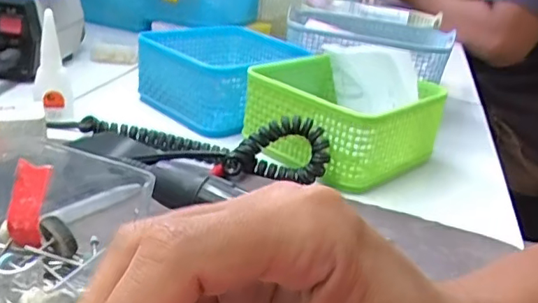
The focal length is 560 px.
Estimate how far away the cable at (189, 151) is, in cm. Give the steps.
Opposite edges: (46, 125), (320, 127)
Real size ≈ 21.1 cm
Size in the image = √((320 − 46)² + (127 − 125)²) = 274 px
Depth = focal length × real size ÷ size in the image = 560 × 21.1 ÷ 274 = 43.1 cm
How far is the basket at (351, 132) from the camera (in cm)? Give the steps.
Opposite edges: (246, 100), (433, 149)
Real size ≈ 17.0 cm
Size in the image = √((433 − 246)² + (149 − 100)²) = 193 px
Depth = focal length × real size ÷ size in the image = 560 × 17.0 ÷ 193 = 49.3 cm
